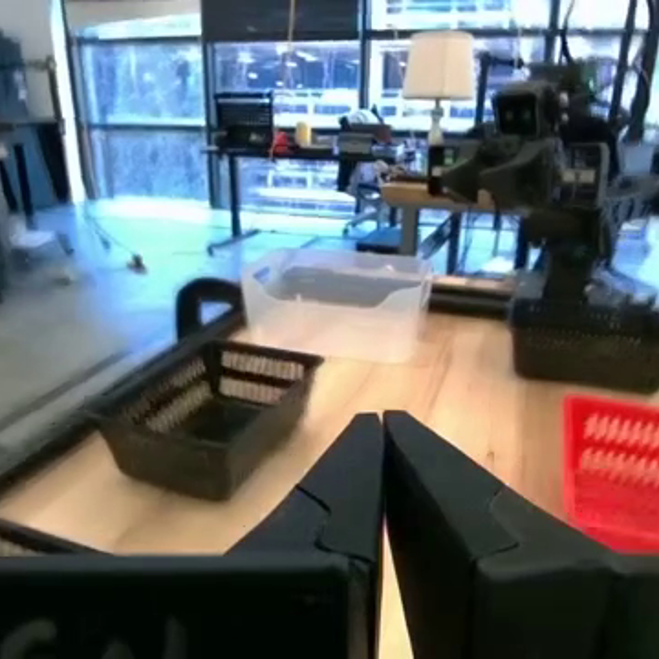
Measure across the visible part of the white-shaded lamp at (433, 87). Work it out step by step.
Physical size: about 23.0 cm
Opposite edges: (403, 87), (473, 87)
Apparent size = 473 - 403 = 70 px
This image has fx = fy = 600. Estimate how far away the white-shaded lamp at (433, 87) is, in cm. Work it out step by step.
Depth = focal length * physical size / apparent size = 600 * 23.0 / 70 = 197.1 cm
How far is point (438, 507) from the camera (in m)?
0.069
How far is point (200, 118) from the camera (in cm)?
477.3
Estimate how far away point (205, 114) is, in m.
4.622
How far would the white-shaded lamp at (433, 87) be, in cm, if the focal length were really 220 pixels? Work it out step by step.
Depth = focal length * physical size / apparent size = 220 * 23.0 / 70 = 72.3 cm
